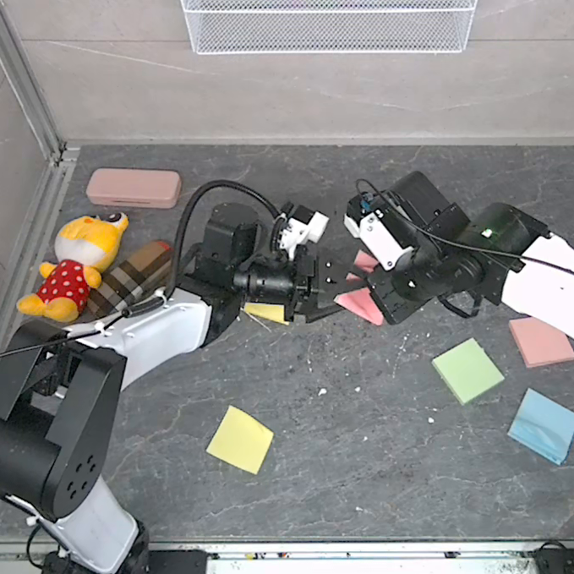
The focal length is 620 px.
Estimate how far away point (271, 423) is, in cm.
88.0
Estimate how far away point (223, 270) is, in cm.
71.8
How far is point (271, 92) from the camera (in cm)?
117.9
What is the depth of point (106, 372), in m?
0.47
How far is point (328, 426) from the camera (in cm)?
87.8
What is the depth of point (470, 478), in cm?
83.6
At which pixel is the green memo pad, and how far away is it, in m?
(467, 370), 0.927 m
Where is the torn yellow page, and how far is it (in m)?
(240, 440), 0.867 m
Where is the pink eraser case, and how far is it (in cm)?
(155, 188), 112.6 cm
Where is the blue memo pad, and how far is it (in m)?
(549, 428), 0.866 m
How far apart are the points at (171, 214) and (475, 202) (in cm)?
56.1
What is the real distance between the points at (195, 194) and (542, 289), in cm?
44.0
